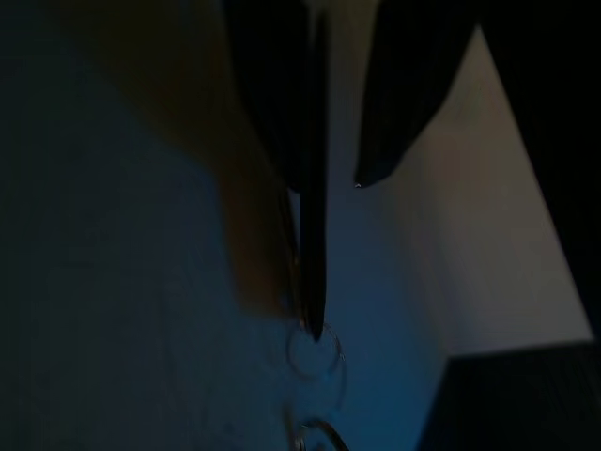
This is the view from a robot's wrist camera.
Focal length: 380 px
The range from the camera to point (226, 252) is 10 cm.
